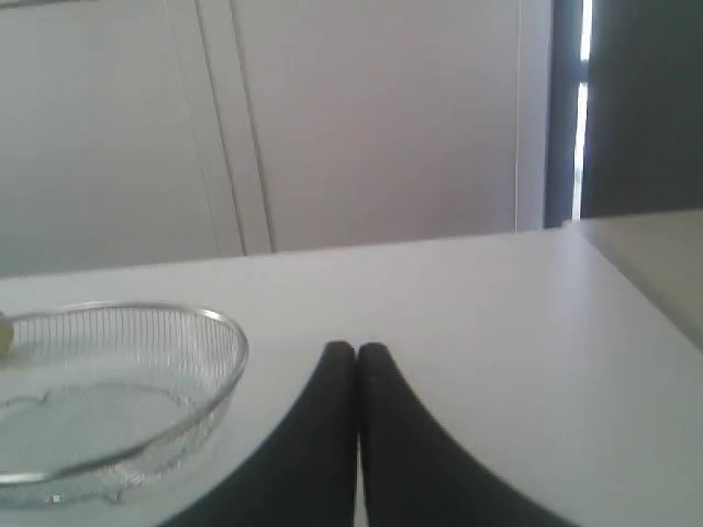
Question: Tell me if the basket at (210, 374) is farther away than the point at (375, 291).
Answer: No

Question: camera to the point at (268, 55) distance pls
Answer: About 87.0cm

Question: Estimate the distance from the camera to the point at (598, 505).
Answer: About 33.4cm

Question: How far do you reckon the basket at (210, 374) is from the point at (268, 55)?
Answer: About 58.2cm

